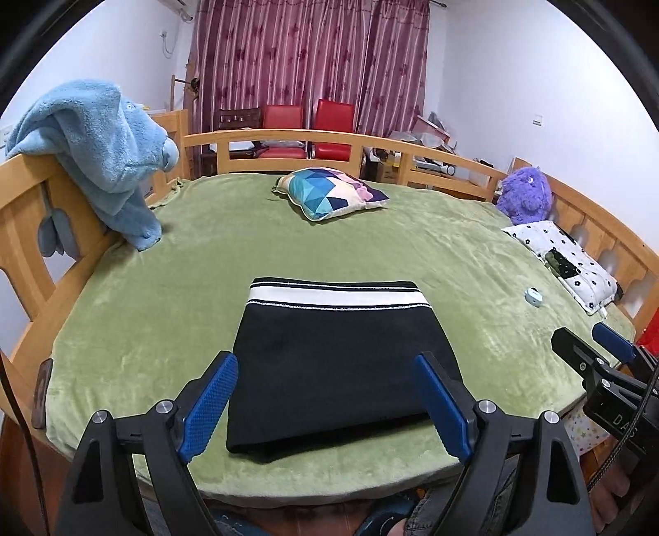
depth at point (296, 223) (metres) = 0.774
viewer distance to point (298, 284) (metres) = 0.444
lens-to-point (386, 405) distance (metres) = 0.280
